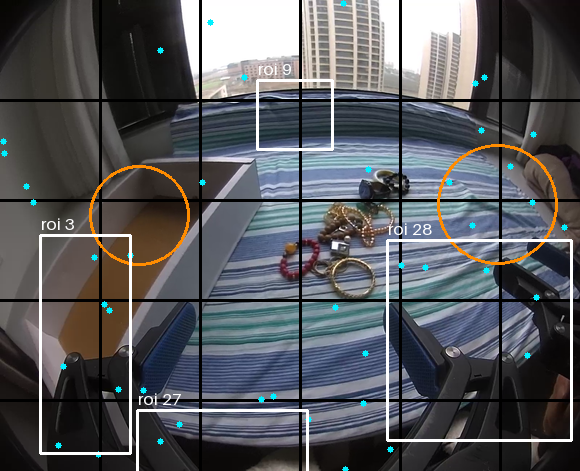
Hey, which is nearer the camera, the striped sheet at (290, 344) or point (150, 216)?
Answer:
the striped sheet at (290, 344)
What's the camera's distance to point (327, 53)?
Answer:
626 millimeters
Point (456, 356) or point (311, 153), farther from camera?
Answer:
point (311, 153)
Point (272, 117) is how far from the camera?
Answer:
635 millimeters
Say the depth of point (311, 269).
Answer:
337 millimeters
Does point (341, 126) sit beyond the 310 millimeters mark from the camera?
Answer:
yes
